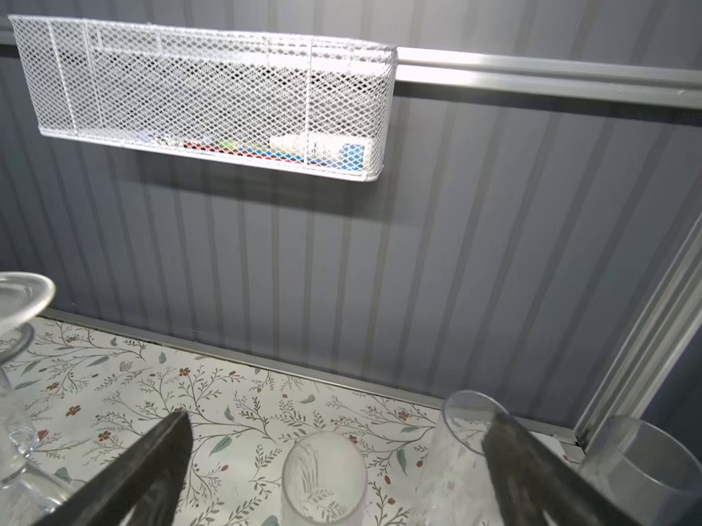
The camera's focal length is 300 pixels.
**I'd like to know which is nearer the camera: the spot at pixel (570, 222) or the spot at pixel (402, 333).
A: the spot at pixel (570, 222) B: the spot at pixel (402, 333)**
A: the spot at pixel (570, 222)

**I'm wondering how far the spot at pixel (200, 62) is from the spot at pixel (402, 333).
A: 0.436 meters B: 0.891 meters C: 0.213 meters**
A: 0.436 meters

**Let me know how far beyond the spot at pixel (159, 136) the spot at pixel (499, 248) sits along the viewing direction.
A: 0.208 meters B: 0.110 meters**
B: 0.110 meters

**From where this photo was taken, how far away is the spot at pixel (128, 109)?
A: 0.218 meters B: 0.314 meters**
B: 0.314 meters

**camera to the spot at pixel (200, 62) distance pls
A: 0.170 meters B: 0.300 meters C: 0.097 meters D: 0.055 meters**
B: 0.300 meters

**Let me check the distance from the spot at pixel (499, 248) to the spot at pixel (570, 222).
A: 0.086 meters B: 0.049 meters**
A: 0.086 meters

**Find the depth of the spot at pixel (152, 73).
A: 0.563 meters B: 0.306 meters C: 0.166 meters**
B: 0.306 meters

